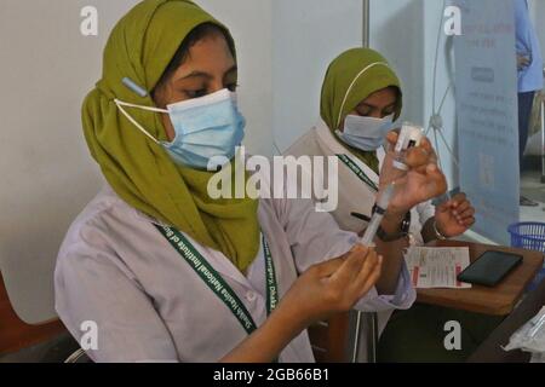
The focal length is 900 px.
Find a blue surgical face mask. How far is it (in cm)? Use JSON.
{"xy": [200, 128], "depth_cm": 128.5}
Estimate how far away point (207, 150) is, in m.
1.313
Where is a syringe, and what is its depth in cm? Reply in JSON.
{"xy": [378, 215], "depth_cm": 121.7}
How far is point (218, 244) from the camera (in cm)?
131.3
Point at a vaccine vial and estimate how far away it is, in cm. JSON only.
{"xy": [407, 143], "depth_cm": 120.7}
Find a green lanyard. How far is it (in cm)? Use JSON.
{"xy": [221, 282], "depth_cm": 127.2}
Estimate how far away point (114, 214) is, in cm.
125.3
